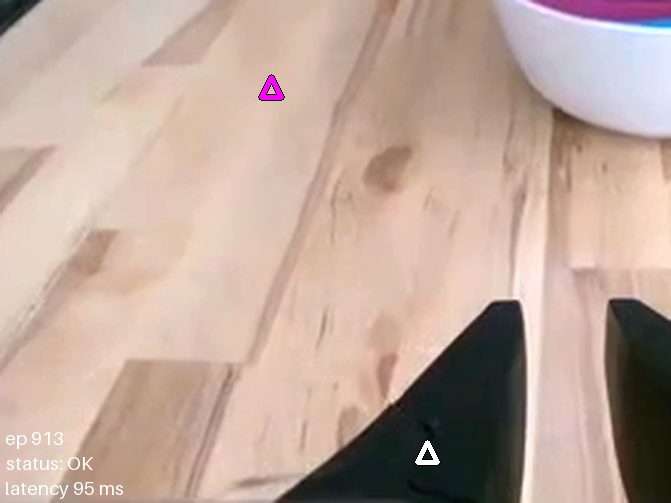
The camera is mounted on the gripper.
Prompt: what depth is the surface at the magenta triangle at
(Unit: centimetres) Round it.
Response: 40 centimeters

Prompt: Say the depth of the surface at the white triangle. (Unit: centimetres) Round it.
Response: 7 centimeters

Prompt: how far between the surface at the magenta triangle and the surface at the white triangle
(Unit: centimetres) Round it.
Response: 35 centimeters

